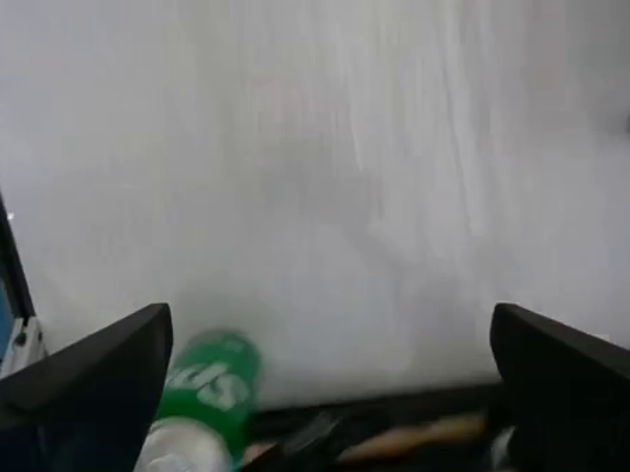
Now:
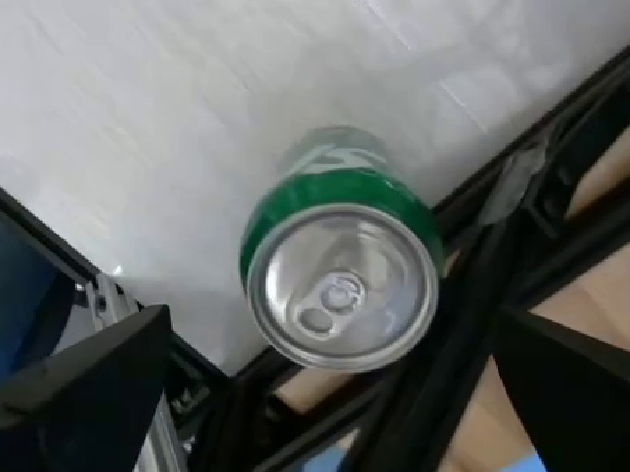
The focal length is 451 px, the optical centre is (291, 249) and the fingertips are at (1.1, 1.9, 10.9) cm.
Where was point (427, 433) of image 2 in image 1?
out of view
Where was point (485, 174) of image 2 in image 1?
[303, 412]
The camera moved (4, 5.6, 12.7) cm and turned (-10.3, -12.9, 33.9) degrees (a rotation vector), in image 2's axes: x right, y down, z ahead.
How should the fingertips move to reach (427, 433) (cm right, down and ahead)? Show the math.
In image 1: out of view, so can't triangulate
Depth by eye ≈ 14.2 cm
Right of the camera = (x - centre x) × depth / focal length = (427 - 291) × 14.2 / 451 = 4.3 cm
Down from the camera = (y - centre y) × depth / focal length = (433 - 249) × 14.2 / 451 = 5.8 cm
From the fingertips = (right, down, depth) - fingertips = (4.3, 5.8, 14.2) - (1.1, 1.9, 10.9) = (3.2, 3.9, 3.3) cm
Would the fingertips close on that exact spot? no
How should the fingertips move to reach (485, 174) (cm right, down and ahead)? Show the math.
In image 1: (303, 412)
Lens distortion: small
Corrected for the turn = (303, 412) rotated by (10.3, 12.9, -33.9) degrees = (466, 271)
Disparity in y = 271 - 174 = 97 px
Pixels from centre = 271 - 249 = 22 px
Depth = (focal length × move down - pixels from centre × move ahead) / disparity = (451 × 5.6 - 22 × 12.7) / 97 = (2525.6 - 279.4) / 97 = 2246.2 / 97 = 23.2 cm
Right of the camera = (x - centre x) × depth / focal length = (485 - 291) × 23.2 / 451 = 10.0 cm
Down from the camera = (y - centre y) × depth / focal length = (174 - 249) × 23.2 / 451 = -3.9 cm
From the fingertips = (right, down, depth) - fingertips = (10.0, -3.9, 23.2) - (1.1, 1.9, 10.9) = (8.9, -5.8, 12.3) cm
Would the fingertips close on that exact spot? no
